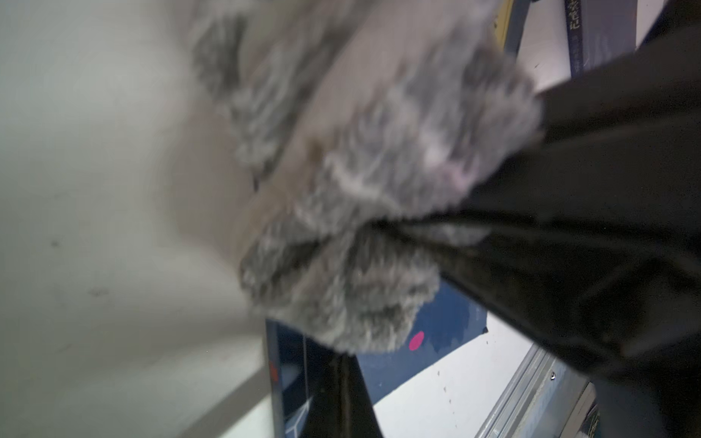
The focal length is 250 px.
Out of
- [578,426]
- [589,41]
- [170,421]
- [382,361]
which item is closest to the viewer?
[170,421]

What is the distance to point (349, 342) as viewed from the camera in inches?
3.02

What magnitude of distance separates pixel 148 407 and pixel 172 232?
1.94 inches

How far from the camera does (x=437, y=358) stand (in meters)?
0.158

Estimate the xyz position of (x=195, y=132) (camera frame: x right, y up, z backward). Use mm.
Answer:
(-39, 20, -62)

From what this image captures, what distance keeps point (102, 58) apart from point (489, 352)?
0.260m

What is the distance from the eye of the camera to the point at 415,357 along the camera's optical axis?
0.468 ft

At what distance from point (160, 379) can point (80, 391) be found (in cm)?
1.7

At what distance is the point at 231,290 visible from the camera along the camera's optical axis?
0.259ft

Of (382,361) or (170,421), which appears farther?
(382,361)

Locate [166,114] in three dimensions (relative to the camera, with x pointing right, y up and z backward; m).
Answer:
(-0.044, 0.023, -0.058)

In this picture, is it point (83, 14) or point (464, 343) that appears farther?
point (464, 343)

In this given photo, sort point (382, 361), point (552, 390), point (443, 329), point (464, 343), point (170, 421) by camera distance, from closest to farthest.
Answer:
point (170, 421) → point (382, 361) → point (443, 329) → point (464, 343) → point (552, 390)

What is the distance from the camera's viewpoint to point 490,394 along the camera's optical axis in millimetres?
228

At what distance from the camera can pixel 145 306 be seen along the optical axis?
0.215 ft

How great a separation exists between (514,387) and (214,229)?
317 millimetres

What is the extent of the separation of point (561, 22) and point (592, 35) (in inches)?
2.08

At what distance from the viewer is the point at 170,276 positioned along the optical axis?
0.220 ft

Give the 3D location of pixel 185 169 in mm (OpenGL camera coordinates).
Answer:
(-42, 12, -63)

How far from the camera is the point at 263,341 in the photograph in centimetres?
8.9

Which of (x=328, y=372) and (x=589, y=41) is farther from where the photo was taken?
(x=589, y=41)

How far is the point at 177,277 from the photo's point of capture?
0.068 meters

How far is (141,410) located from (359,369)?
6.3cm
